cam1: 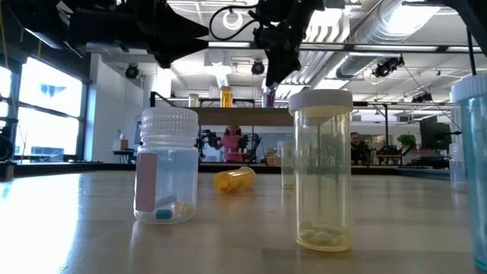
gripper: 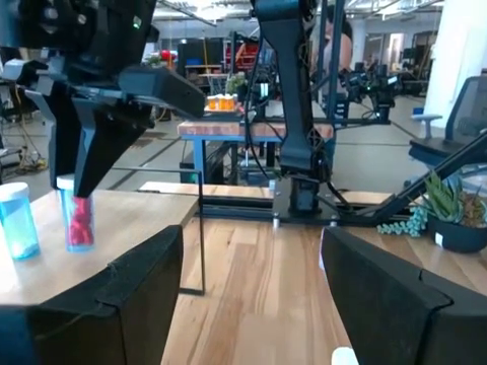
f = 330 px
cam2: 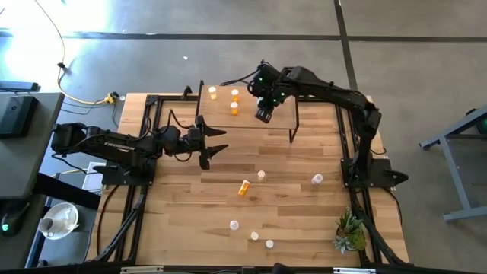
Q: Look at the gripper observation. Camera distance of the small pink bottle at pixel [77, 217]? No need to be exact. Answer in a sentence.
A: The camera depth at the small pink bottle at pixel [77, 217] is 26 cm.
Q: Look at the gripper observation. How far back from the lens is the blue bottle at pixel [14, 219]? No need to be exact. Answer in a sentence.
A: The blue bottle at pixel [14, 219] lies at roughly 27 cm from the camera.
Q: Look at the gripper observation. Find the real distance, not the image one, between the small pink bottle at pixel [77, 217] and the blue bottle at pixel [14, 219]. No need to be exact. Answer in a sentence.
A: The estimated distance from the blue bottle at pixel [14, 219] to the small pink bottle at pixel [77, 217] is 6 cm.
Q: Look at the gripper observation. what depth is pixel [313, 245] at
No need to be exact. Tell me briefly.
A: Pixel [313, 245] has a depth from the camera of 58 cm.
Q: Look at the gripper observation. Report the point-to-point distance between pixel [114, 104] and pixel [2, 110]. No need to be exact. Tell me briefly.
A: From pixel [114, 104] to pixel [2, 110] it is 469 cm.
